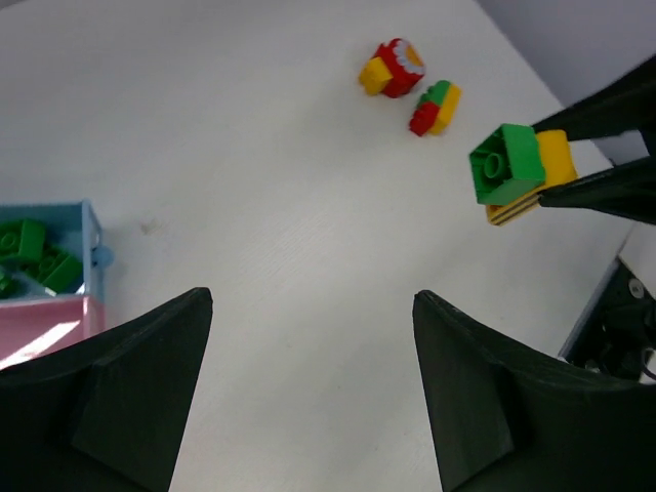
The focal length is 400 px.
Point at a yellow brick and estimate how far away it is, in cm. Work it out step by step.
Pixel: (374, 77)
Opposite edges: (364, 87), (385, 65)
Size in the image = sqrt((385 - 364)^2 + (87 - 65)^2) = 30 px
True size ≈ 3.6 cm
Depth = focal length * true size / size in the image = 400 * 3.6 / 30 = 48.0 cm
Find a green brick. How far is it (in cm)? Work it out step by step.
Pixel: (57, 269)
Opposite edges: (40, 282), (68, 254)
Size in the image = sqrt((68 - 40)^2 + (282 - 254)^2) = 40 px
True size ≈ 3.0 cm
Depth = focal length * true size / size in the image = 400 * 3.0 / 40 = 30.0 cm
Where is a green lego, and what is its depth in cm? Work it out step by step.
Pixel: (506, 163)
Opposite edges: (497, 130), (514, 200)
Size in the image = sqrt((514 - 497)^2 + (200 - 130)^2) = 72 px
True size ≈ 3.7 cm
Depth = focal length * true size / size in the image = 400 * 3.7 / 72 = 20.6 cm
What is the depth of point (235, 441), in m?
0.364
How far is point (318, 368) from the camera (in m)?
0.406
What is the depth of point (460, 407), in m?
0.096
